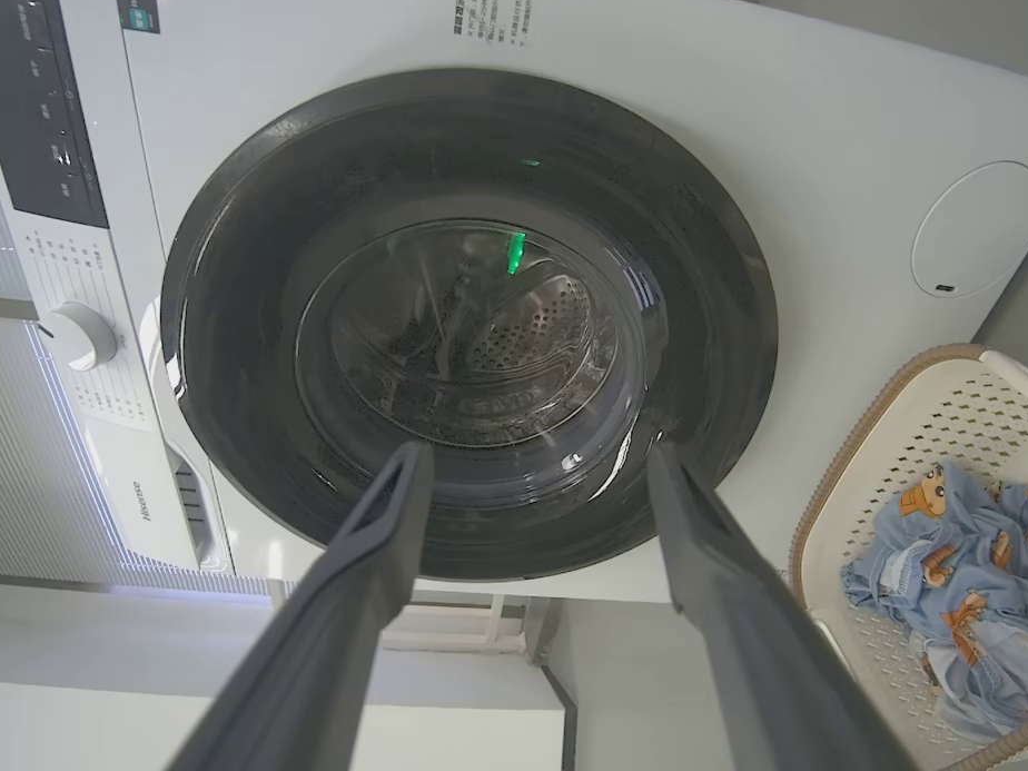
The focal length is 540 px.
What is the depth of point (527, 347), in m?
0.481
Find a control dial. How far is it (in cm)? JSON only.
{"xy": [77, 333], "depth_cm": 40.1}
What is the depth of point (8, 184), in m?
0.358
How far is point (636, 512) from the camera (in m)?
0.497
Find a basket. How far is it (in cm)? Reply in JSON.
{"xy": [967, 407], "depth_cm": 40.1}
